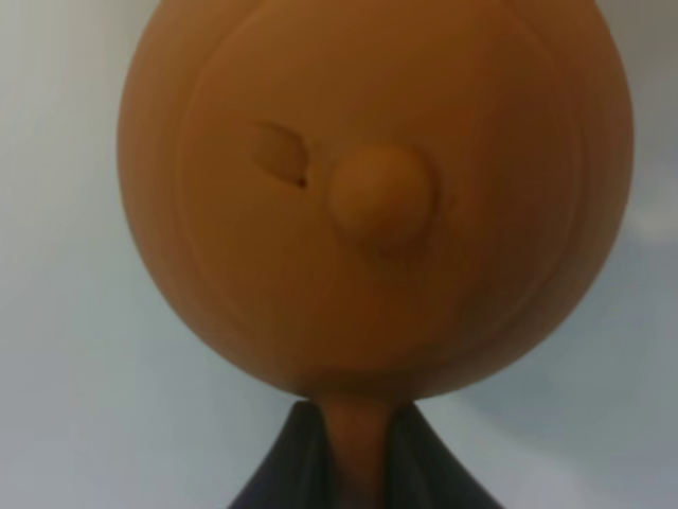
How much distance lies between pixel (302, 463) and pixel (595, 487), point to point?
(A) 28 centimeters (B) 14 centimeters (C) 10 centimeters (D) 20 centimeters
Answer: B
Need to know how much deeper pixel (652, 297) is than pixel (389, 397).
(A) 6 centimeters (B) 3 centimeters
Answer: A
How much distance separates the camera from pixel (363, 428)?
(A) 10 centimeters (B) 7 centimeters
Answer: A
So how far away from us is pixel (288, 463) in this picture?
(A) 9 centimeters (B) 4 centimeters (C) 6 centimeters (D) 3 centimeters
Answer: A
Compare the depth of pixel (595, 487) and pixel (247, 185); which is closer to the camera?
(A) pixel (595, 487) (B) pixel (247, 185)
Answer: B
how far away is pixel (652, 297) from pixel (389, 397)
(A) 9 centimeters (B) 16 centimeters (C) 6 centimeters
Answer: A
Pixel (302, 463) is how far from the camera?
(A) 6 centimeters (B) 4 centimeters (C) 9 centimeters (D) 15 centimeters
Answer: C
